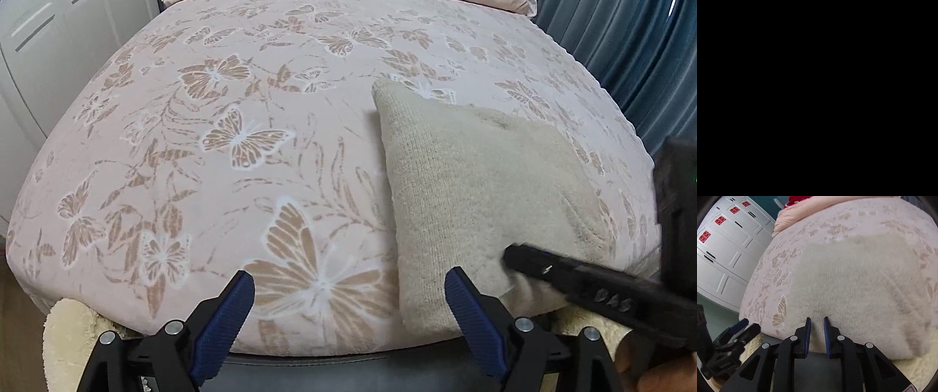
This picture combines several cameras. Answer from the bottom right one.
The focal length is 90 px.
Out of pixel (x=840, y=349) and pixel (x=787, y=317), which is closer in?
Options: pixel (x=840, y=349) | pixel (x=787, y=317)
pixel (x=840, y=349)
Given 50 centimeters, is pixel (x=845, y=234) nearer the camera than that?
Options: Yes | No
Yes
Answer this for the image: pixel (x=892, y=262) closer to the camera than pixel (x=795, y=353)?
Options: No | Yes
No
Please tell me the depth of pixel (x=748, y=339) as seen from the camera.
Options: 6.6 centimeters | 3.1 centimeters | 4.6 centimeters | 9.5 centimeters
9.5 centimeters
Is pixel (x=887, y=348) in excess of 3 centimeters from the lens?
Options: No | Yes
Yes
